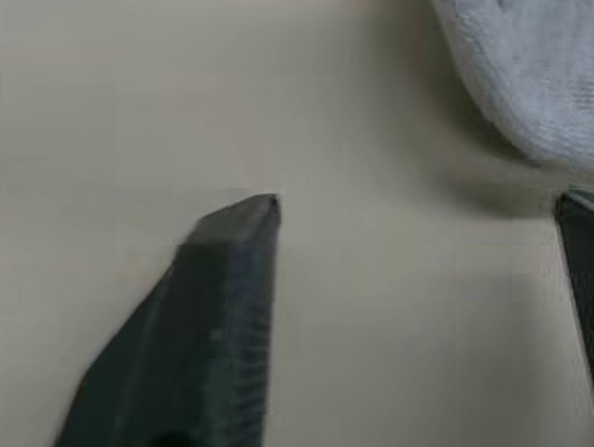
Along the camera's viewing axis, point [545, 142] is 10.3 cm out.
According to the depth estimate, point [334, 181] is 11.0 cm from the camera.
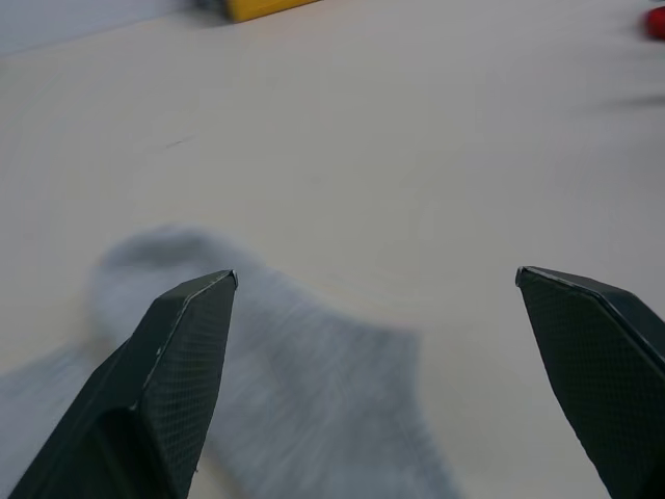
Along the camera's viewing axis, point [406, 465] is 13.3 cm out.
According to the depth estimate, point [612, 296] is 7.1 cm from the camera.
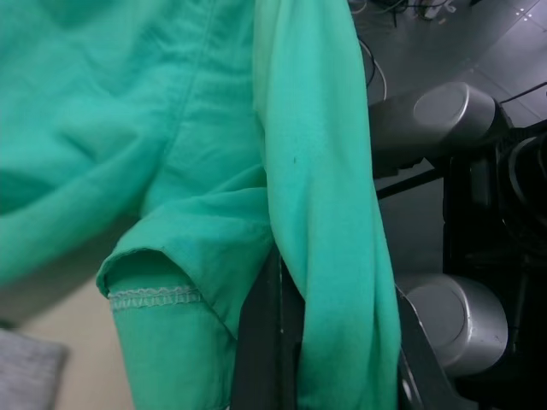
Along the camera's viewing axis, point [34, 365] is 14.6 cm out.
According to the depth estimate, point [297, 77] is 8.2 cm from the camera.
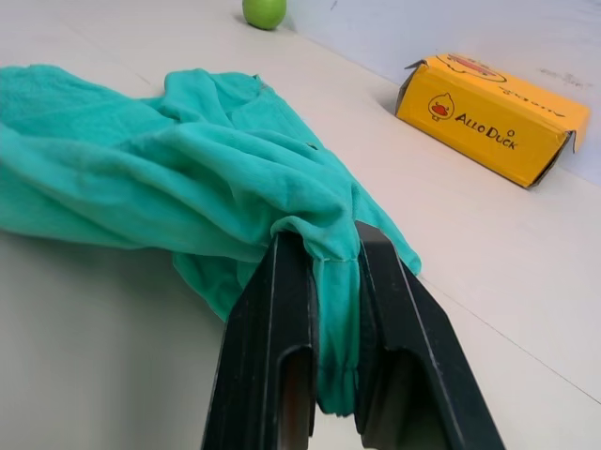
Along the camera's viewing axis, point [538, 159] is 41.5 cm out.
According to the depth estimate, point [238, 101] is 36.4 cm from the camera.
